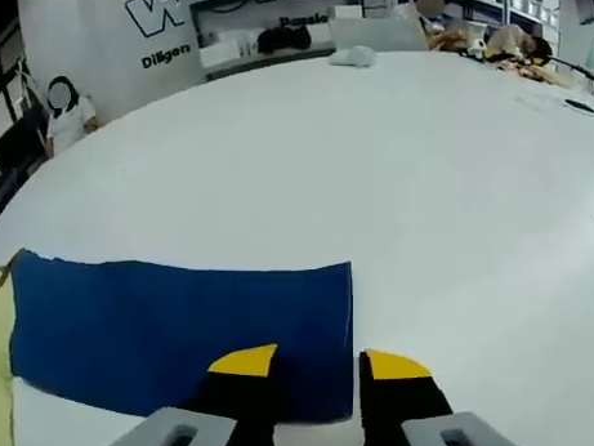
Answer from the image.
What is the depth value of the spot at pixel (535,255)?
It's about 13.6 centimeters away.
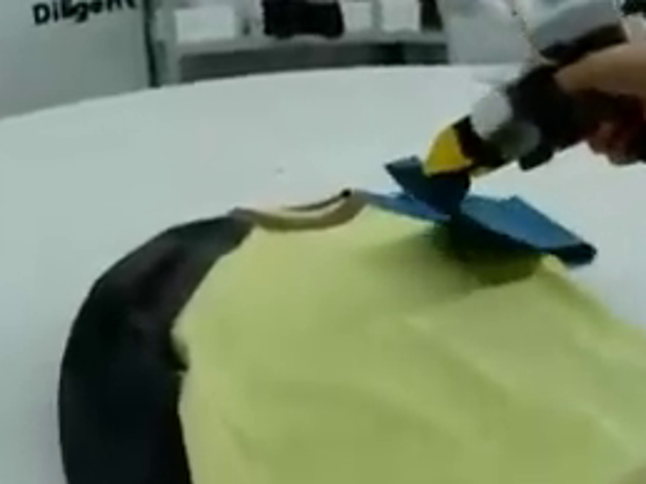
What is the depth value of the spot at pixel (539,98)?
It's about 31.1 centimeters away.
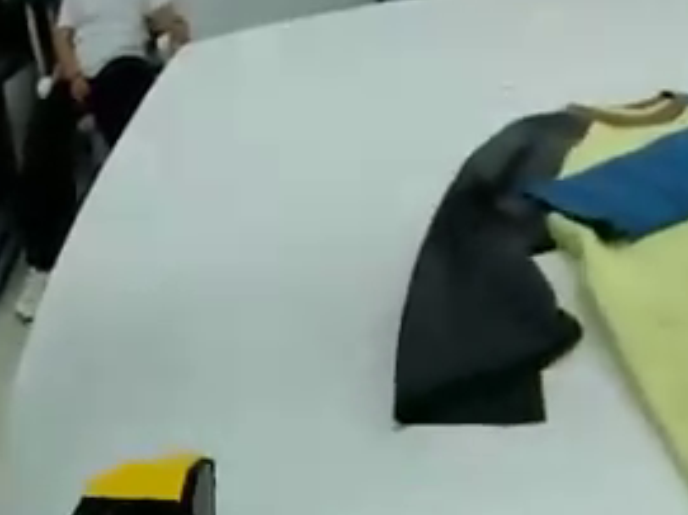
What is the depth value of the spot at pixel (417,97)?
It's about 57.7 centimeters away.
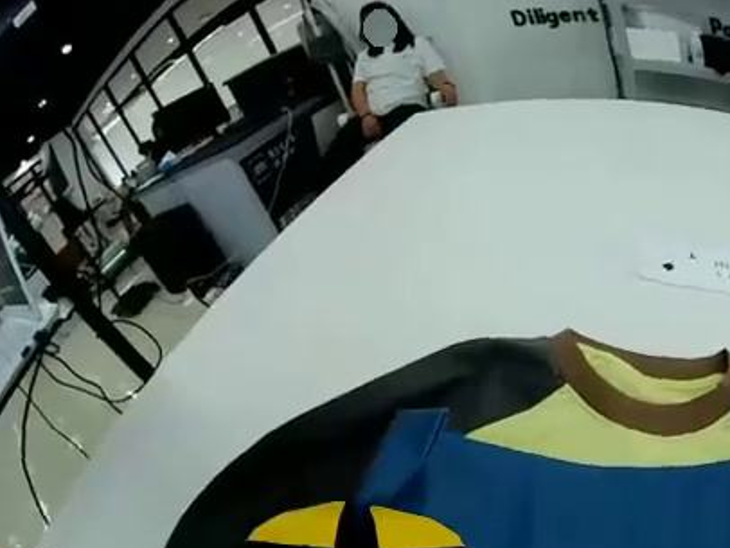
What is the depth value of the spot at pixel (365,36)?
It's about 176.5 centimeters away.
